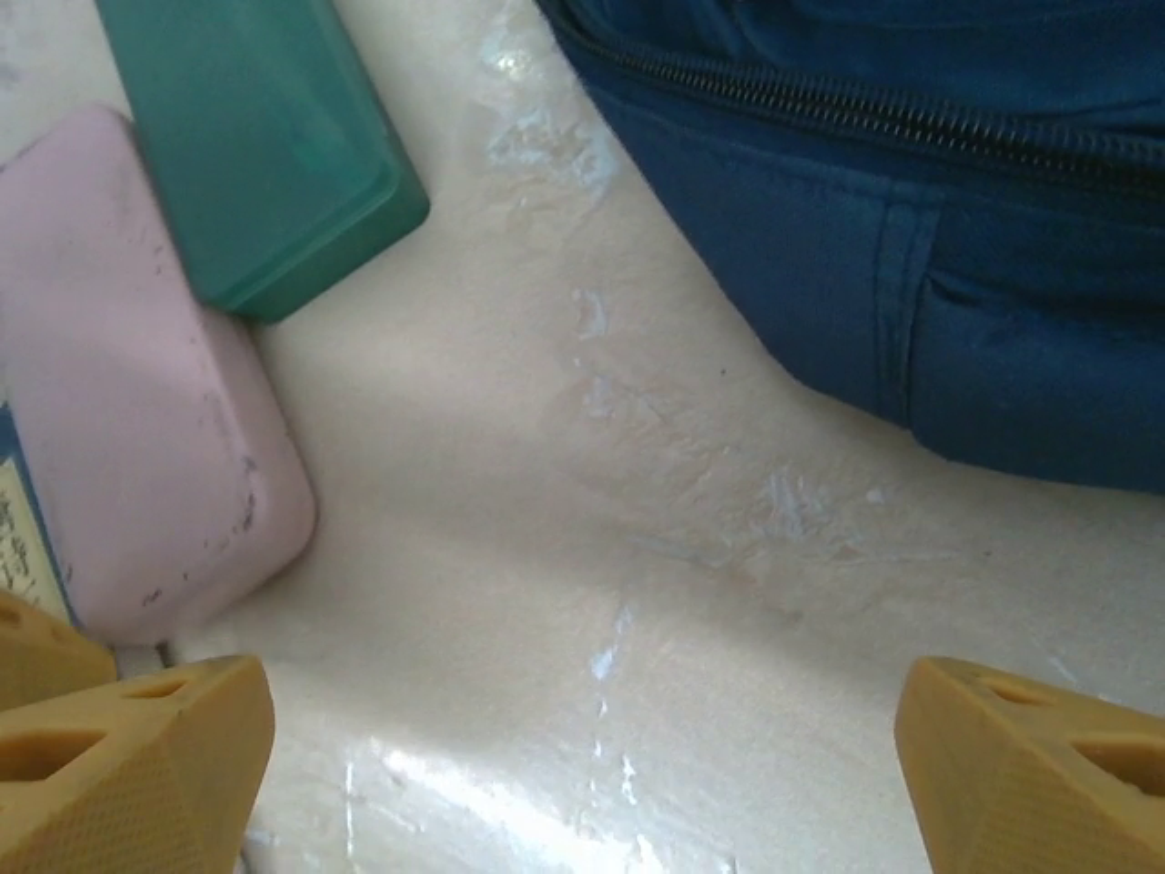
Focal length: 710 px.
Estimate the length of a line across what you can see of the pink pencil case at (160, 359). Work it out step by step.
Physical size: about 7.3 cm
Edges: (15, 418), (243, 326)
Apparent size = sqrt((243 - 15)^2 + (418 - 326)^2) = 246 px
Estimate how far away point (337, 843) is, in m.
0.18
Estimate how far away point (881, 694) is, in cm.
15.2
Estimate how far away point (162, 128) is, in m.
0.22
